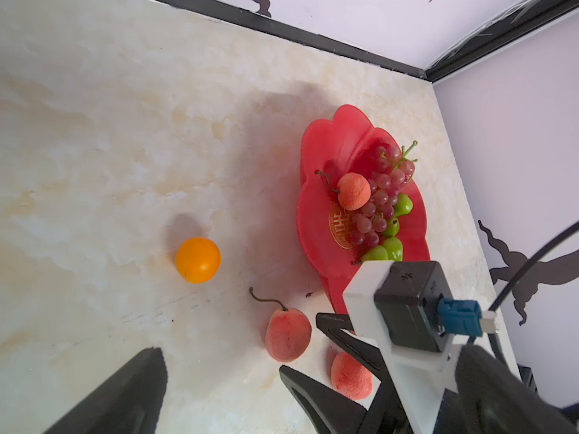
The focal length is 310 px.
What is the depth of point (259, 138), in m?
0.332
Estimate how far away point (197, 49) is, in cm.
30.4
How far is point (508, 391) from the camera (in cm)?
7.1
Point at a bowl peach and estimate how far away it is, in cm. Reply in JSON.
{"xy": [353, 190], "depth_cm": 37.7}
